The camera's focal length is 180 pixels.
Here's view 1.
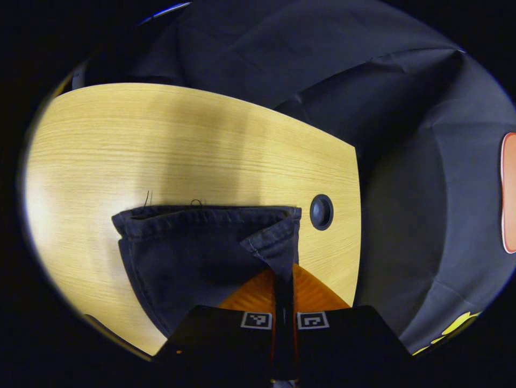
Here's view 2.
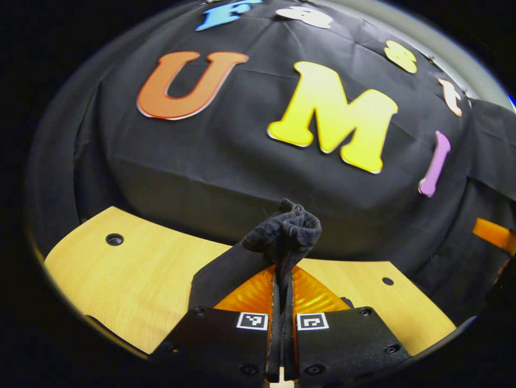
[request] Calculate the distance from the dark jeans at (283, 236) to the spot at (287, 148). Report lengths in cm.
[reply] 33.2 cm
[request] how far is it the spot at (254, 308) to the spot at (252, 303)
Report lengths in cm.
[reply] 0.5 cm
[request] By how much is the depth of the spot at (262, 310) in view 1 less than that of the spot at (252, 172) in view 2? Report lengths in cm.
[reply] 34.5 cm
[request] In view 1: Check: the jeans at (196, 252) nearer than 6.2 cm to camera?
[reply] no
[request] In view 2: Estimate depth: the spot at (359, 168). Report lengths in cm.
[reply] 40.9 cm
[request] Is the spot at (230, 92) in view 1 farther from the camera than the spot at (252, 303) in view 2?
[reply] yes
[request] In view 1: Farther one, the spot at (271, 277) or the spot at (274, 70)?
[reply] the spot at (274, 70)
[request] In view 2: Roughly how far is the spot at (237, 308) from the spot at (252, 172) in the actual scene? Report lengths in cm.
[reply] 36.8 cm
